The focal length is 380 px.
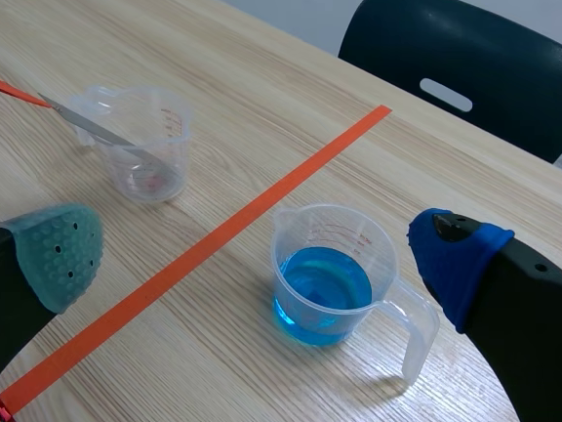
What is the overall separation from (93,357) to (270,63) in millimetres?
483

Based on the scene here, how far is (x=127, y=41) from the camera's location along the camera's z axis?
1.997ft

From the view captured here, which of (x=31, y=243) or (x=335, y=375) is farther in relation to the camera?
(x=335, y=375)

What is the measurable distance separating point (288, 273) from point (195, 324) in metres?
0.089

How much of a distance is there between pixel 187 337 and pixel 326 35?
1091 millimetres

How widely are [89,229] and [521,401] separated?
0.379 feet

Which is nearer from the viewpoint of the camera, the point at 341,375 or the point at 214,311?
the point at 341,375

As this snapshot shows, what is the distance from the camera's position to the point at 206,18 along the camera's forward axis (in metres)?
0.685

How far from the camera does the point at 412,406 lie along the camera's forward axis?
296mm

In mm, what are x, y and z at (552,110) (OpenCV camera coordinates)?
(436, -161, 592)

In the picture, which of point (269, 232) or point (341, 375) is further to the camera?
point (269, 232)

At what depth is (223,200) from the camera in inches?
16.31

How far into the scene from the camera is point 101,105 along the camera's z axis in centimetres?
37.4

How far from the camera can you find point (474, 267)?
0.294 feet

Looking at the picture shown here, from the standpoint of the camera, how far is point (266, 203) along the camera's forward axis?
0.417 metres

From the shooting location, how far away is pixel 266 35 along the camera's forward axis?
0.663 m

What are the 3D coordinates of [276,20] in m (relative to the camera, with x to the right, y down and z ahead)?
(-0.013, -0.582, 1.159)
